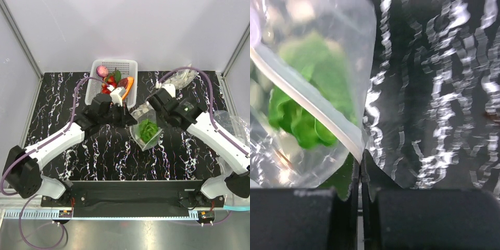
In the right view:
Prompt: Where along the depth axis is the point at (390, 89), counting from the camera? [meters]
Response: About 0.368 m.

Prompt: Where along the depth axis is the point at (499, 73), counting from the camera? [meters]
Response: About 0.383 m.

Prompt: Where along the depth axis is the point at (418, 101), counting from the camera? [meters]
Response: About 0.378 m.

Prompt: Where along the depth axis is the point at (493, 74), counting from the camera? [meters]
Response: About 0.382 m.

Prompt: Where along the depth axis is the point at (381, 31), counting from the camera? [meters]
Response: About 0.348 m.

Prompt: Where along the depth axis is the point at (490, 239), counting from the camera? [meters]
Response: About 0.030 m.

